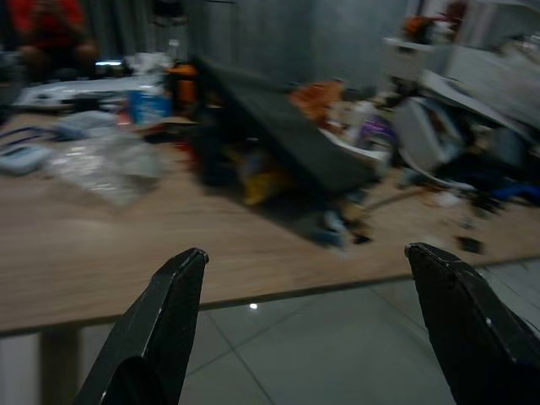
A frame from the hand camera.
what depth is the spot at (461, 315) at
In cm, please.
Approx. 8.0 cm
Depth estimate for the spot at (431, 100), please. In cm, please.
Approx. 51.2 cm
Kindly provide the distance between the spot at (353, 269) and the spot at (489, 117). In cm, please.
Approx. 33.0 cm
